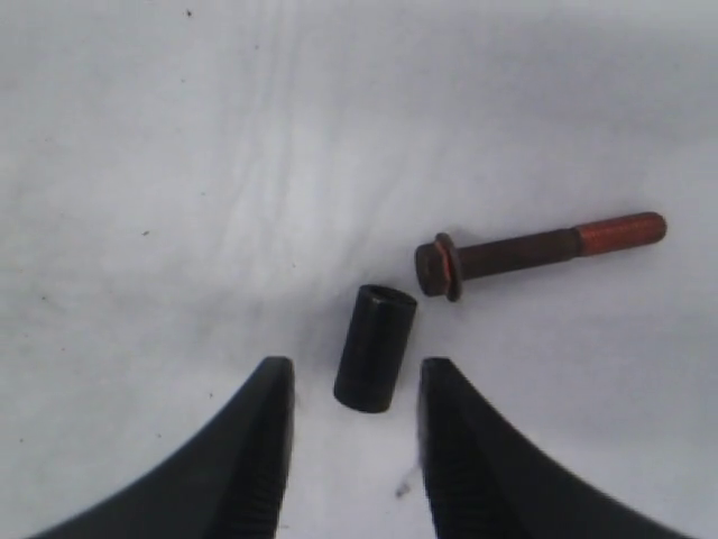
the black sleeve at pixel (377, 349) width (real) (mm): 18
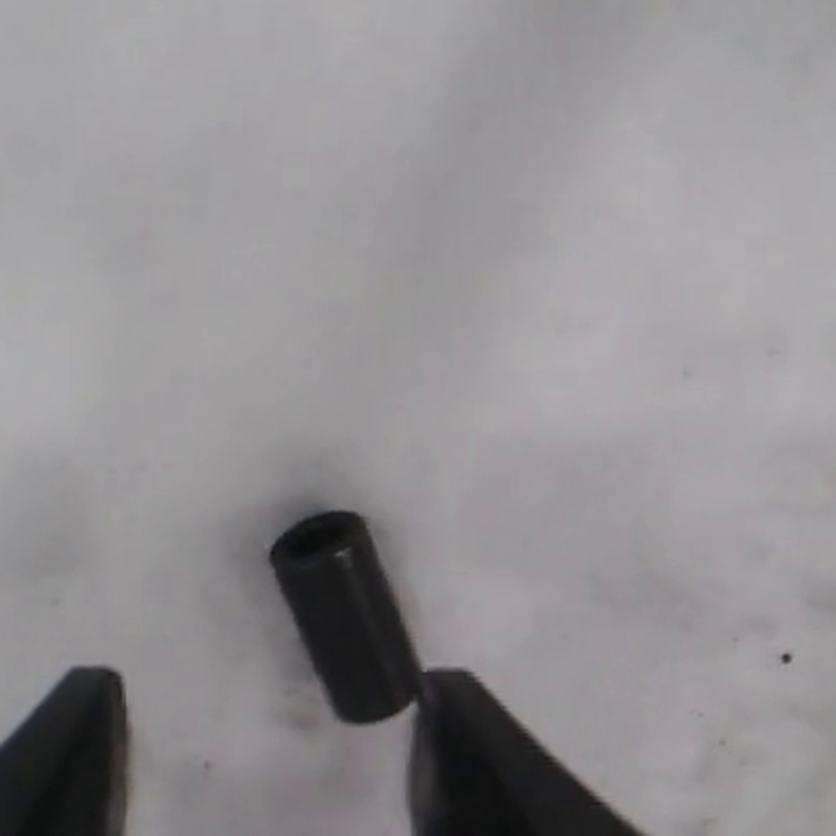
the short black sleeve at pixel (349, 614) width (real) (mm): 17
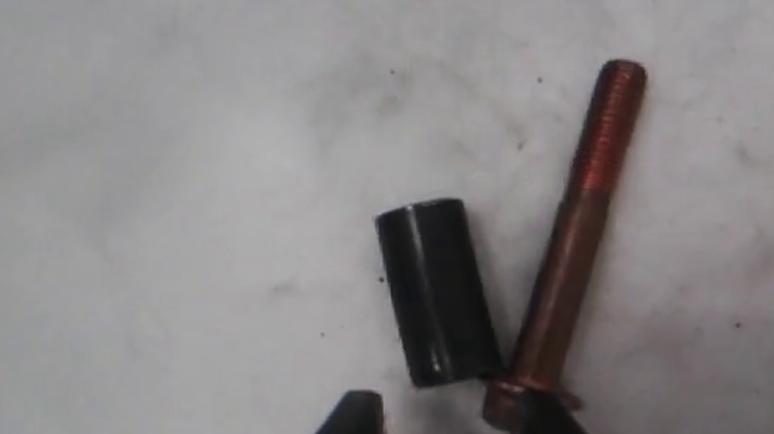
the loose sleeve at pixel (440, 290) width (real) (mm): 17
